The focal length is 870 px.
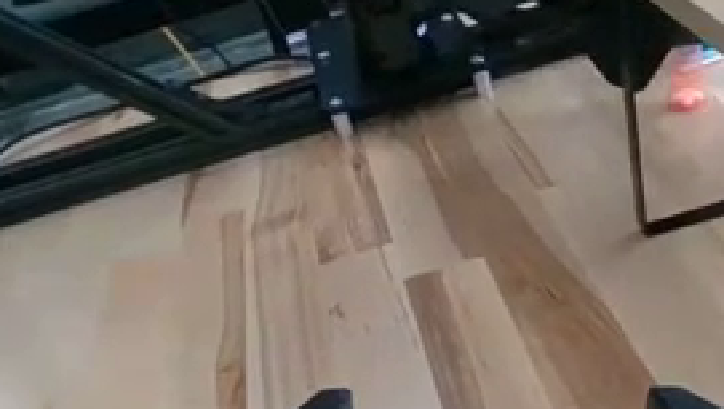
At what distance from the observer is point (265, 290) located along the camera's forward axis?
1.642ft

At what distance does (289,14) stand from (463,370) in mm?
735

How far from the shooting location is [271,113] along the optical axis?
2.229 feet

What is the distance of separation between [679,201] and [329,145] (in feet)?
0.883

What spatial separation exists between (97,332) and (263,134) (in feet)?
0.716

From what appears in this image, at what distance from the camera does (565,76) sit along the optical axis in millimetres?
638

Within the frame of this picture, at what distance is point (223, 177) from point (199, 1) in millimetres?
446

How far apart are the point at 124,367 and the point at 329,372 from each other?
0.124 metres

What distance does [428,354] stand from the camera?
16.15 inches

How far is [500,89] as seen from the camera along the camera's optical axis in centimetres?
64.9

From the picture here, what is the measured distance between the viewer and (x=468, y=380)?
0.385 meters

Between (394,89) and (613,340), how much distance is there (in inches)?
12.75

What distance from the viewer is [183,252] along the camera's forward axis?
566 millimetres

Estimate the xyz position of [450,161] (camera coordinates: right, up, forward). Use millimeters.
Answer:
(59, 27, 571)

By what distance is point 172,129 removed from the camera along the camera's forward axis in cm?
68.8

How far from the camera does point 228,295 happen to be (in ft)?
1.660

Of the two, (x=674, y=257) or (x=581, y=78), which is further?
(x=581, y=78)

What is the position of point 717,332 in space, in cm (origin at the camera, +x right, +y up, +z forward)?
(15.7, -5.6, 36.7)

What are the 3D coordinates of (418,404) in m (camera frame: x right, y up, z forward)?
(0.026, -0.090, 0.383)
